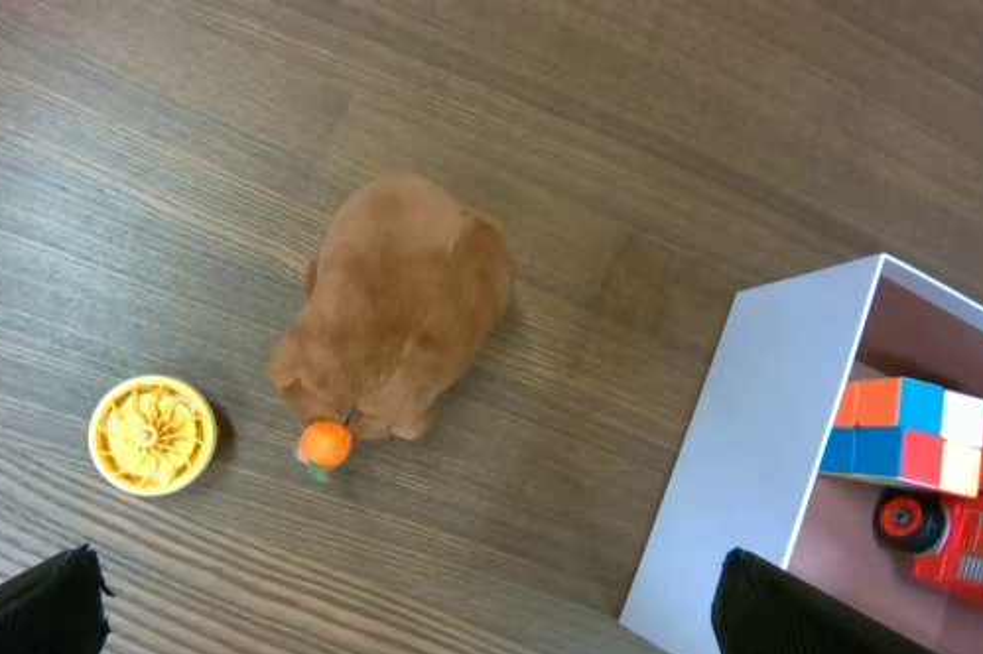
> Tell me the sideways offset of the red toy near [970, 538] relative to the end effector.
27.6 cm right.
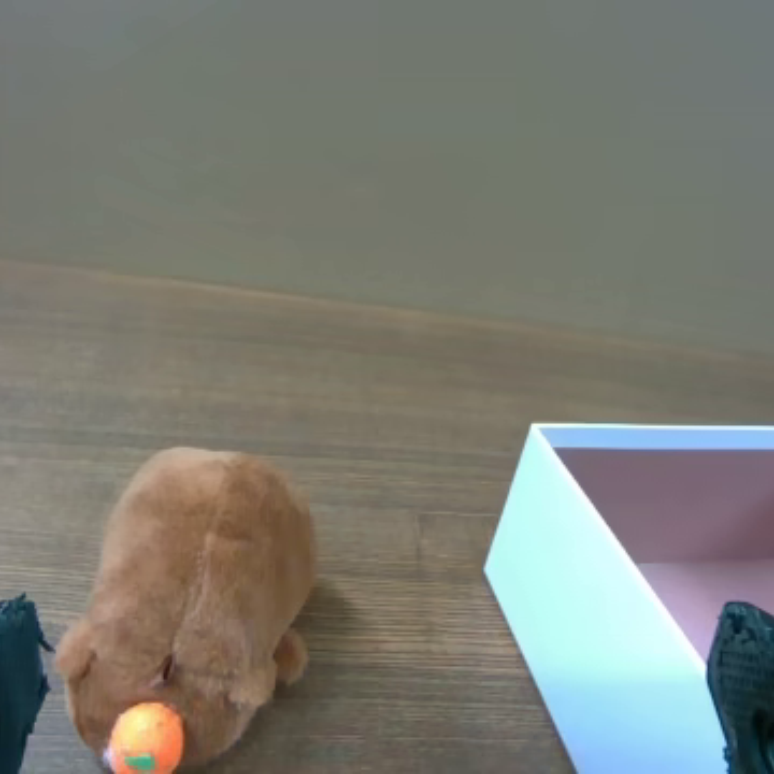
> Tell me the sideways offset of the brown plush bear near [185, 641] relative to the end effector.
6.1 cm left.
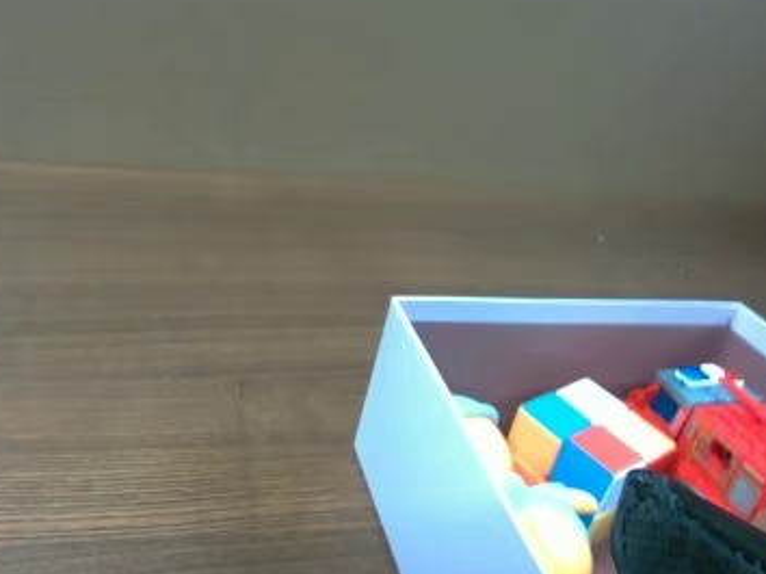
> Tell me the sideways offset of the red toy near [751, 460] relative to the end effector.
19.1 cm right.
